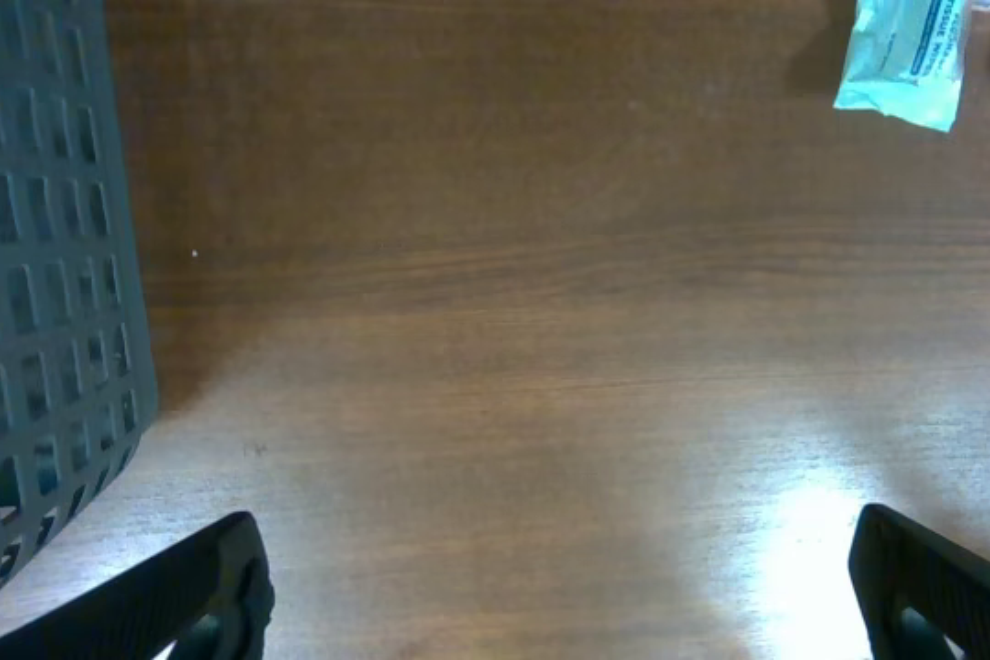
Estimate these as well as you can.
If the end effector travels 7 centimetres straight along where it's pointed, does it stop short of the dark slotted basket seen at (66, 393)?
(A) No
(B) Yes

(B) Yes

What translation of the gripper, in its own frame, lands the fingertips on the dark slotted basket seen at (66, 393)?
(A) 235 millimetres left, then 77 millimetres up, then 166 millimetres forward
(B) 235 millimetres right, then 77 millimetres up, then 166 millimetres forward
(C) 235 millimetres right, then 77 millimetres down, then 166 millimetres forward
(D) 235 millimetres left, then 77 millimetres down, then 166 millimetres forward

(D) 235 millimetres left, then 77 millimetres down, then 166 millimetres forward

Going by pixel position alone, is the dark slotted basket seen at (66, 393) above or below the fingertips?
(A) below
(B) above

(B) above

